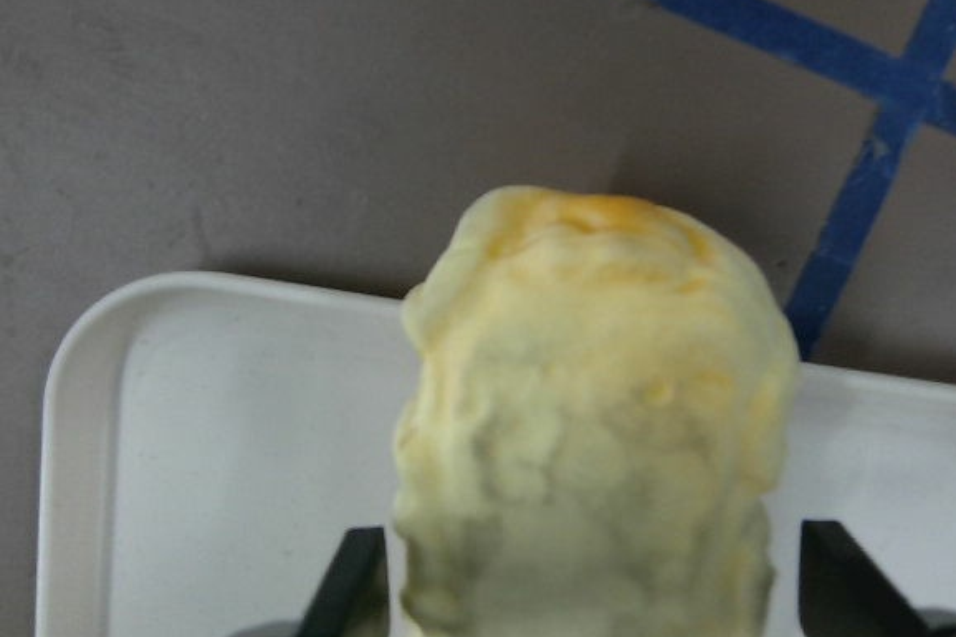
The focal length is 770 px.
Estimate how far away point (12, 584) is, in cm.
18.5
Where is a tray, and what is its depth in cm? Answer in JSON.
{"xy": [199, 421], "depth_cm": 17.4}
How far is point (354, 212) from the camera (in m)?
0.169
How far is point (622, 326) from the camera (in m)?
0.120
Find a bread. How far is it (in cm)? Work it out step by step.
Location: (596, 402)
Edge pixels: (398, 425), (786, 434)
Span in the image = sqrt((786 - 398)^2 + (434 - 425)^2) = 388 px
Physical span ≈ 6.6 cm
Depth = focal length * physical span / span in the image = 770 * 6.6 / 388 = 13.1 cm
